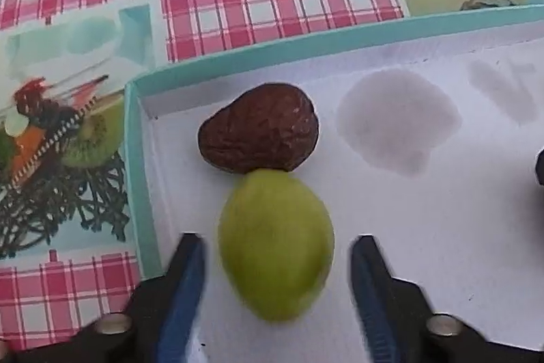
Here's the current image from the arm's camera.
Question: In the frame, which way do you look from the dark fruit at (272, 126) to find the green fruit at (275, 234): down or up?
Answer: Down

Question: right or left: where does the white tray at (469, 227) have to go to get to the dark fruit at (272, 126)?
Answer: Left

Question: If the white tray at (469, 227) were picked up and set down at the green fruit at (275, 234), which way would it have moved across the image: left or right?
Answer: Left

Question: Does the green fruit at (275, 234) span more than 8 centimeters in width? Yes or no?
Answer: No

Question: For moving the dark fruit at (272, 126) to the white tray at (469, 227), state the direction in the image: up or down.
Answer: Down

